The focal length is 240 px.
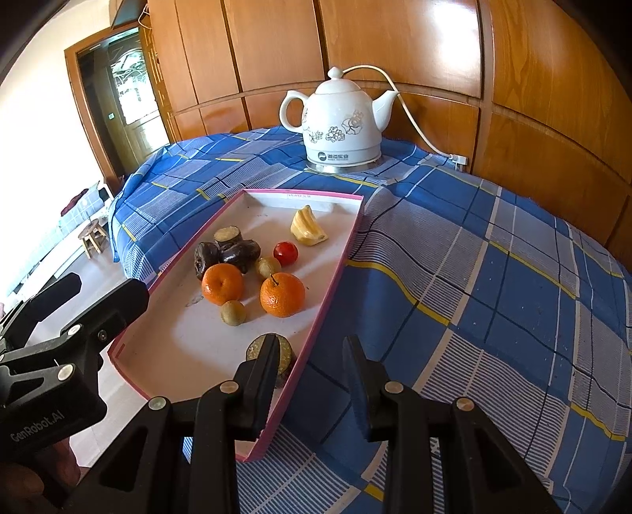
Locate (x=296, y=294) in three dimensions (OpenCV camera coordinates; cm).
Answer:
(-1.2, 1.5, 20.1)

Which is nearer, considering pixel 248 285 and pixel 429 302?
pixel 429 302

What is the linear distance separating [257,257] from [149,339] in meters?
0.154

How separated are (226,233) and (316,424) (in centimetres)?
23.1

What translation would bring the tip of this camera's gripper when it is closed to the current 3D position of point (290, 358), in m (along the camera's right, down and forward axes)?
(-0.016, 0.022, 0.035)

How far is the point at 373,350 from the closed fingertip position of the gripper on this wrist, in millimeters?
68

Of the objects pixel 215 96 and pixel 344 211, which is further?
pixel 215 96

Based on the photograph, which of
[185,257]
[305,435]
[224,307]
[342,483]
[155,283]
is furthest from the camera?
[185,257]

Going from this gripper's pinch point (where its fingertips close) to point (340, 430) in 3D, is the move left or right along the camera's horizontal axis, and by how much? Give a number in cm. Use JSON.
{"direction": "right", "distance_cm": 2.0}

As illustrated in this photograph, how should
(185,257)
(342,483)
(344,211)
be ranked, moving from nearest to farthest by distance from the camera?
(342,483), (185,257), (344,211)

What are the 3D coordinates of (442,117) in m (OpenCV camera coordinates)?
(0.274, -0.332, 0.373)

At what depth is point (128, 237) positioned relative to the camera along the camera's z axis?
39.3 cm

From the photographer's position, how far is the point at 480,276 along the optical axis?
228 mm

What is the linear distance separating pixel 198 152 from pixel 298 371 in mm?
809

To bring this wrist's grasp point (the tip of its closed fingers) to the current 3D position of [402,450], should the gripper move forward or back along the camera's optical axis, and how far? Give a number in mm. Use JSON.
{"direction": "back", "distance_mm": 80}

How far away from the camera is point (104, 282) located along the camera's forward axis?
1204 millimetres

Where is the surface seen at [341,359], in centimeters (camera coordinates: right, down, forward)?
(2.4, 6.6, 18.4)

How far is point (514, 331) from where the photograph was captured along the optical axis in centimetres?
17.7

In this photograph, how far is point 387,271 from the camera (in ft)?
0.729

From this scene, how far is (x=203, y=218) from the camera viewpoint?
34.8cm

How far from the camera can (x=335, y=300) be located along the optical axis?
0.725 ft

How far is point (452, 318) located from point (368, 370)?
0.157 metres

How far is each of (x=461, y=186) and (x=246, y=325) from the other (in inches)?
16.16

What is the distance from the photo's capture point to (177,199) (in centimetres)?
45.9

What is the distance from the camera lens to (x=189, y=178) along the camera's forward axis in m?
0.540

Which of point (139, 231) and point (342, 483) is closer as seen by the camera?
point (342, 483)

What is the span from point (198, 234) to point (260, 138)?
1.769ft
